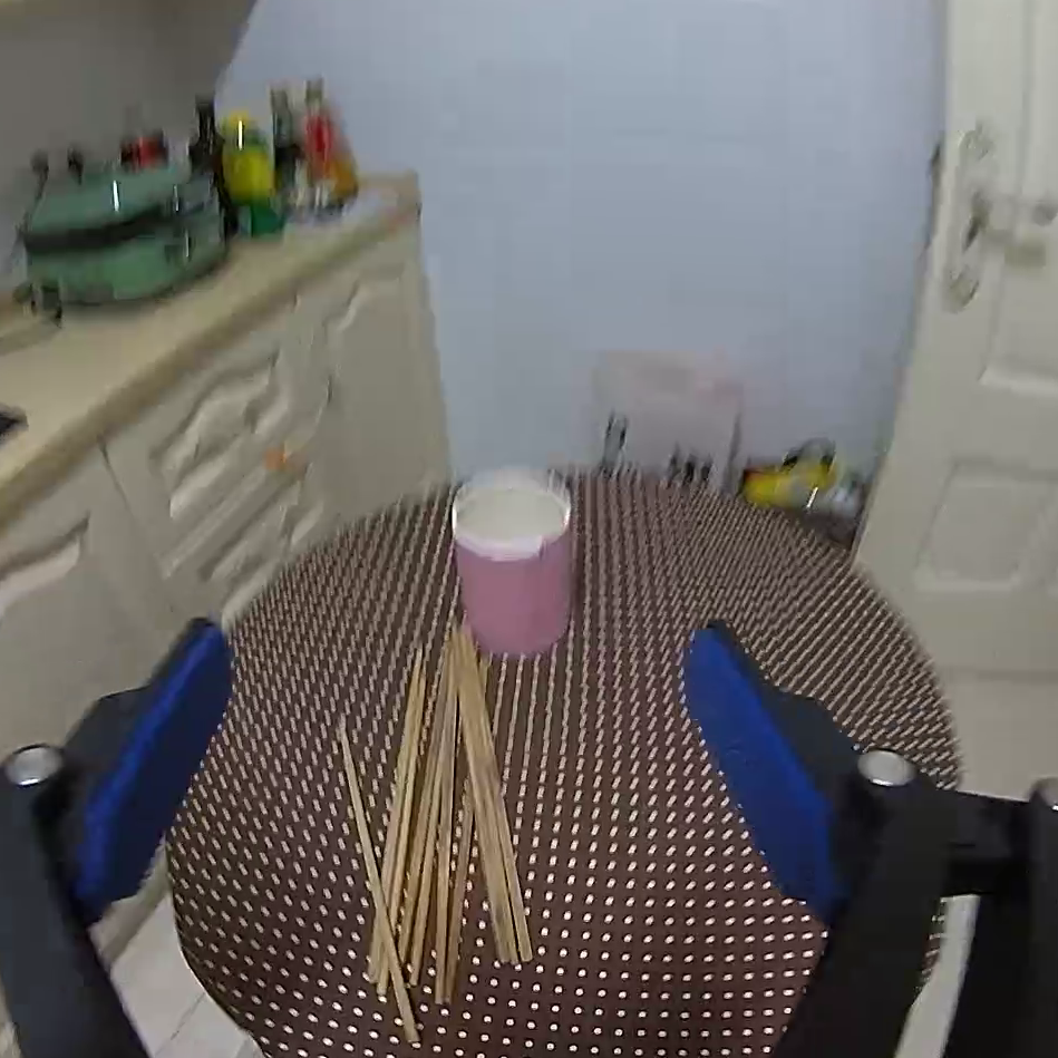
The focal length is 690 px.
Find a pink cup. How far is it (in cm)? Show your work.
Position in the image: (511, 517)
Opposite edges: (457, 562), (572, 562)
Span in pixels = 572 - 457 = 115 px
True span ≈ 8.1 cm
Depth = focal length × true span / span in pixels = 690 × 8.1 / 115 = 48.6 cm
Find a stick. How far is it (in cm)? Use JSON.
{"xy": [405, 1010], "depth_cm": 29.4}
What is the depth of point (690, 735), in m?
0.44
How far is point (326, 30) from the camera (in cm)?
109.2
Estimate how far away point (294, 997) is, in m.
0.31
